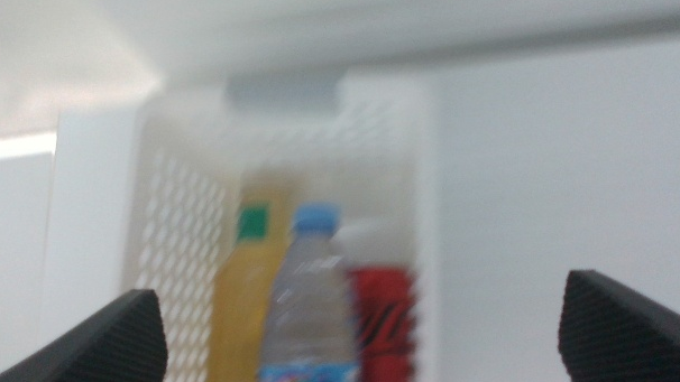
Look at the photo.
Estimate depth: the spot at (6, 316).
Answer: 48.2 centimetres.
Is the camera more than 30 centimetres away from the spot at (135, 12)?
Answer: Yes.
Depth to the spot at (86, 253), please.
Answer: 47.2 centimetres.
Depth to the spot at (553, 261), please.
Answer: 40.3 centimetres.
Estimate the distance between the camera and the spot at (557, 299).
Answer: 39.6 centimetres.
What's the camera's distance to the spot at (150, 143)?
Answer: 31.8 centimetres.
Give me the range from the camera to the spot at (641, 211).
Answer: 40.3 centimetres.
